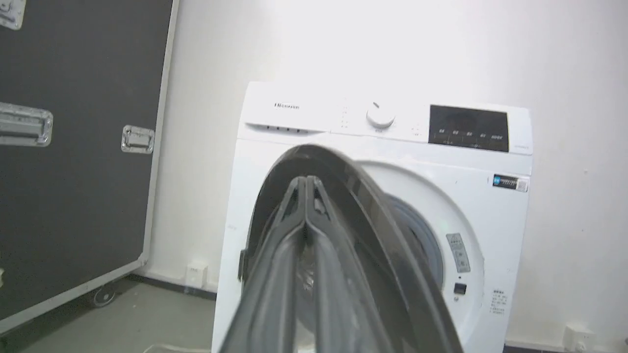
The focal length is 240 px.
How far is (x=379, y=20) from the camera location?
978mm

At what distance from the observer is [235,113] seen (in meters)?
1.089

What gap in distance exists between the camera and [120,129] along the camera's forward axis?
90.8 centimetres

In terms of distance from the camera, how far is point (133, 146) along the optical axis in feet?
3.209

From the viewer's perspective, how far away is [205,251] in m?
1.140

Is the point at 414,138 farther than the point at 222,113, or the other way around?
the point at 222,113

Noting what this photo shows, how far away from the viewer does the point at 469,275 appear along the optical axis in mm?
469

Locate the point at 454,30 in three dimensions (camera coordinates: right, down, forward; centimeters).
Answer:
(57.7, -56.5, 93.3)

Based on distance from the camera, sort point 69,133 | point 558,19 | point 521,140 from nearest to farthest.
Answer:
point 521,140 < point 69,133 < point 558,19

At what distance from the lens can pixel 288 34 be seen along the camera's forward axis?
1.041m

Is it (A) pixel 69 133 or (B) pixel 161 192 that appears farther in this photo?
(B) pixel 161 192

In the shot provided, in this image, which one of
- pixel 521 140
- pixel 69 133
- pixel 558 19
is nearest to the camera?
pixel 521 140

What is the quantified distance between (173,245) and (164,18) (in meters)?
1.050

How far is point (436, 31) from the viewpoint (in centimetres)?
94.4

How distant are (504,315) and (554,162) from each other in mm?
800

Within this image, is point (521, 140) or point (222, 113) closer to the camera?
point (521, 140)

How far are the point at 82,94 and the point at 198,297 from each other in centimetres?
97.5

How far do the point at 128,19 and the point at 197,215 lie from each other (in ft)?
2.767

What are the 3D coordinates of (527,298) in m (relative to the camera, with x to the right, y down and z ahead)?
(0.878, 0.519, 0.921)

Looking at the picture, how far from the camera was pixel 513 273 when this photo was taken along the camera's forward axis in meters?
0.441

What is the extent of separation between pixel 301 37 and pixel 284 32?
8.2 centimetres

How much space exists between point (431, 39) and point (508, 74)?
33.2 cm

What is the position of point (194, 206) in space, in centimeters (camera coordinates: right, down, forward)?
(-56.0, 17.2, 114.2)
